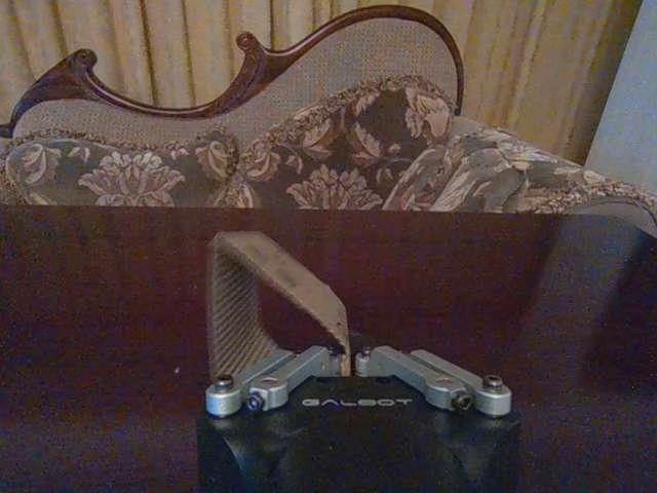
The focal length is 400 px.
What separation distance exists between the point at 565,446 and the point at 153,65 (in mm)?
2134

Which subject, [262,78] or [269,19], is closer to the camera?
[262,78]

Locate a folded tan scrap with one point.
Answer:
[235, 301]

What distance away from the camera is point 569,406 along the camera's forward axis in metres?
0.22

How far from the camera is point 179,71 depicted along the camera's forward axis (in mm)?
1883

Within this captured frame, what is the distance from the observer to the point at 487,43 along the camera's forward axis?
6.415 feet

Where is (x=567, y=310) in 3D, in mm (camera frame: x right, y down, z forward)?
(182, 46, 298)

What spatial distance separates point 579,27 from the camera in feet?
6.41

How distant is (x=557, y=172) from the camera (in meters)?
0.92

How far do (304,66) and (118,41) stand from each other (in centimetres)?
98.6

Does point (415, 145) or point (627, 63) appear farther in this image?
point (627, 63)

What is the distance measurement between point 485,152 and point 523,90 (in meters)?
1.37

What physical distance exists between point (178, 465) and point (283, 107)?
139.8cm

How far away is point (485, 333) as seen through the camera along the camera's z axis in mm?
268

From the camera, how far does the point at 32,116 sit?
139.7 centimetres

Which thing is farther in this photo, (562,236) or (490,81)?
(490,81)

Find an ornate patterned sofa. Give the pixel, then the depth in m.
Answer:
(339,155), 1.289 m

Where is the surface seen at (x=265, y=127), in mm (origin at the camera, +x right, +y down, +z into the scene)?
(-210, -435, 1438)

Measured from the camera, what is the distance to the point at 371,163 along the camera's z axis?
129.5cm
